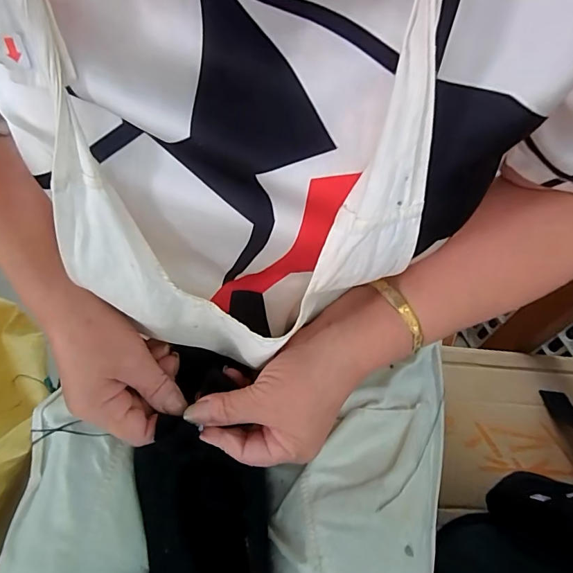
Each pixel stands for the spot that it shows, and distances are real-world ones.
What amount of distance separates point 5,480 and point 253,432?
1.266 feet

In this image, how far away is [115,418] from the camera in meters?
0.259

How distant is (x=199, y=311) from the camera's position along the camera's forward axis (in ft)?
0.901

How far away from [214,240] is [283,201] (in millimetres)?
51

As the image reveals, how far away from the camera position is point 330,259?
0.665 ft

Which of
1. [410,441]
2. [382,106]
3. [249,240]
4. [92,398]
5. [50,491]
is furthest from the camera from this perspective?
[410,441]

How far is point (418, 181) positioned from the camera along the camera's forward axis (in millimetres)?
177

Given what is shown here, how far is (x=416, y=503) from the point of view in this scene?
32.1cm

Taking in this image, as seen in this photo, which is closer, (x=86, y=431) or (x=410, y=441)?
(x=86, y=431)

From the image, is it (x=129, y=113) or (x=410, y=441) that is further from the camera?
(x=410, y=441)

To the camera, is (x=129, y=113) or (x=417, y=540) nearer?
(x=129, y=113)

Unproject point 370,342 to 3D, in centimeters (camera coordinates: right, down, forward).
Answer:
(5.0, 3.6, 26.4)

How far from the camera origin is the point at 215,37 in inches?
6.74

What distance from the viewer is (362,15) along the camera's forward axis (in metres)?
0.157

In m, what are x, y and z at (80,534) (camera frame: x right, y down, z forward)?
(-0.147, 0.177, 0.265)

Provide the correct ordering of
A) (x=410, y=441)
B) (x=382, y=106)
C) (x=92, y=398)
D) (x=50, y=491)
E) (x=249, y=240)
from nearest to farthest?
1. (x=382, y=106)
2. (x=249, y=240)
3. (x=92, y=398)
4. (x=50, y=491)
5. (x=410, y=441)

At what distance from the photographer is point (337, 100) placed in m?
0.176

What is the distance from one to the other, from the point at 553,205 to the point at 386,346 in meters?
0.128

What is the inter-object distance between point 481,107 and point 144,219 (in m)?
0.154

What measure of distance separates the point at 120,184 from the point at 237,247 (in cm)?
6.6

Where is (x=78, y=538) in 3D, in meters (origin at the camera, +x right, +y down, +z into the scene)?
(-0.148, 0.179, 0.263)

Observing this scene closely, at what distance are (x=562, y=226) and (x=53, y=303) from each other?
32.1cm

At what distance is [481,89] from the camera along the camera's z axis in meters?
0.164
